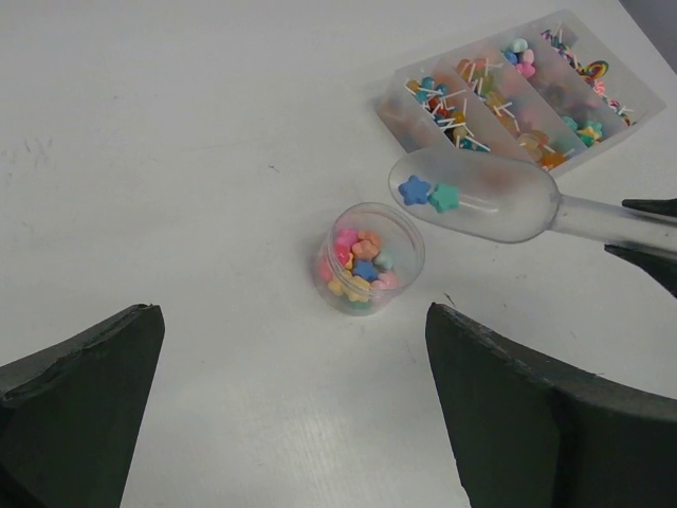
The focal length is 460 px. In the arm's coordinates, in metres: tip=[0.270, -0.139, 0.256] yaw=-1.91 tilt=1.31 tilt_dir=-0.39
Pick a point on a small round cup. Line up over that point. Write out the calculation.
Small round cup: at (357, 295)
Where the gripper would land: (236, 407)
Gap right in the image ≈ 0.091 m
Gap up in the image ≈ 0.087 m
Image right, in the arm's axes = (cos(yaw), sin(yaw)) = (cos(-1.91), sin(-1.91)) = (-0.333, -0.943)
Image up, in the arm's axes = (-sin(yaw), cos(yaw)) = (0.943, -0.333)
Move = gap right × image right + gap up × image up = 0.091 × (-0.333, -0.943) + 0.087 × (0.943, -0.333) = (0.052, -0.115) m
Target = tip + move = (0.270, -0.139) + (0.052, -0.115) = (0.322, -0.254) m
Distance to move = √(0.052² + (-0.115)²) = 0.126 m
Lined up before the move (within 0.02 m)? 0.126 ≥ 0.02, so no
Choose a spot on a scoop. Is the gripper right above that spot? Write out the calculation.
Scoop: at (515, 205)
Where the gripper would land: (236, 407)
Gap right in the image ≈ 0.164 m
Gap up in the image ≈ 0.113 m
Image right, in the arm's axes = (cos(yaw), sin(yaw)) = (cos(-1.91), sin(-1.91)) = (-0.333, -0.943)
Image up, in the arm's axes = (-sin(yaw), cos(yaw)) = (0.943, -0.333)
Move = gap right × image right + gap up × image up = 0.164 × (-0.333, -0.943) + 0.113 × (0.943, -0.333) = (0.052, -0.192) m
Target = tip + move = (0.270, -0.139) + (0.052, -0.192) = (0.322, -0.331) m
Distance to move = √(0.052² + (-0.192)²) = 0.199 m
Lined up (within 0.02 m)? 0.199 ≥ 0.02, so no
